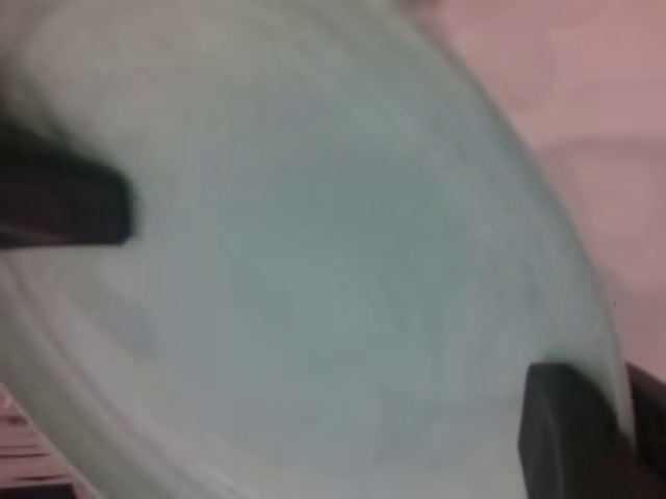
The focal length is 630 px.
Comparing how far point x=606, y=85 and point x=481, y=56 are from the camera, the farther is point x=481, y=56.
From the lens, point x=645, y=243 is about 24 cm away.
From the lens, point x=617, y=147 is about 25 cm away.
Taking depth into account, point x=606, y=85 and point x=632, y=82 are 1 cm apart.
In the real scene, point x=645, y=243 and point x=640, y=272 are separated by 1 cm, point to point.
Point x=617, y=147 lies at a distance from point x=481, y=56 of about 9 cm.
